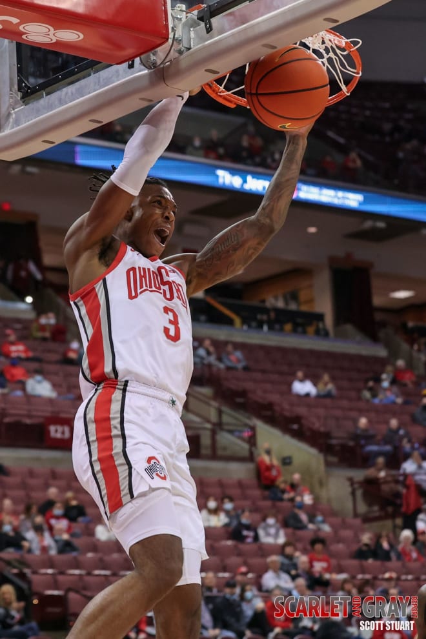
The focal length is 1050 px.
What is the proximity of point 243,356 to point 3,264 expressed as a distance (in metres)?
4.97

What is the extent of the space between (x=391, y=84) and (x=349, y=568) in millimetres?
12329

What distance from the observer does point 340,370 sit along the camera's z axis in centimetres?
2083

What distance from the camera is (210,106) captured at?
20719mm

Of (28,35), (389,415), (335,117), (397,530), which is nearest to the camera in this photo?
(28,35)

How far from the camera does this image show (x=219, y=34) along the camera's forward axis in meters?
3.51

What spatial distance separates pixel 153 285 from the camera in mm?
3742

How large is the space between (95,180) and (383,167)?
18.4m

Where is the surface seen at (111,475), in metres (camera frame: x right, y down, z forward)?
(-0.33, 0.51, 3.40)

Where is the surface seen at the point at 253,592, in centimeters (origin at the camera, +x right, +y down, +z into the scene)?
(40, 268, 1024)

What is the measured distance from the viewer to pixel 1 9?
335 cm

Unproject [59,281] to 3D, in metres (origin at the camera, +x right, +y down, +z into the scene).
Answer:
(-3.69, -0.92, 25.19)

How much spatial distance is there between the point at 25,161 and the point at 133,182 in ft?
48.6

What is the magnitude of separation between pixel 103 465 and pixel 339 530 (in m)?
11.3

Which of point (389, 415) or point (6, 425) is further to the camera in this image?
point (389, 415)

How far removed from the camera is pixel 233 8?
349 cm

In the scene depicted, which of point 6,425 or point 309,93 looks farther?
point 6,425

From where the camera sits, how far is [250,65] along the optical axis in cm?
399

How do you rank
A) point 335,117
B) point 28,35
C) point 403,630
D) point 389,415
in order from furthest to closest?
point 335,117, point 389,415, point 403,630, point 28,35

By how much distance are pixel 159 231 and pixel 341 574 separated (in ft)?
30.2

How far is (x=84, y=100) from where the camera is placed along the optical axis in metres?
3.86

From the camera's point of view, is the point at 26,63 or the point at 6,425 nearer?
the point at 26,63

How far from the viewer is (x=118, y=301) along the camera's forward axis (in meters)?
3.63
